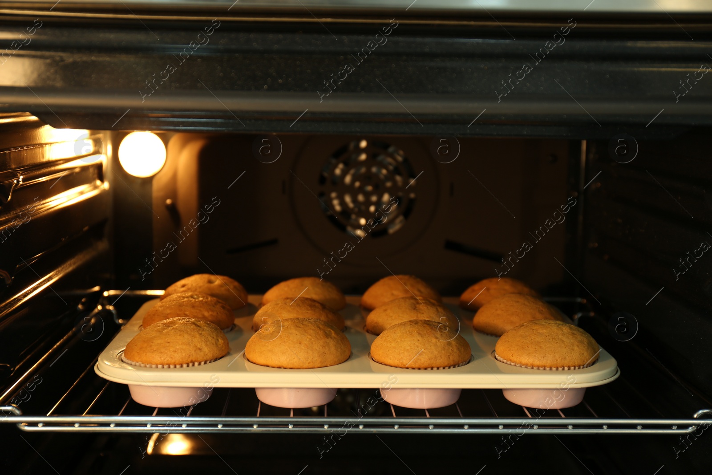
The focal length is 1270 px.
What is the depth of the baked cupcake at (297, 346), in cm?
86.5
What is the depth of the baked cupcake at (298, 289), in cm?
97.9
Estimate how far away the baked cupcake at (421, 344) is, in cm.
86.9
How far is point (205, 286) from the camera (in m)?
0.980
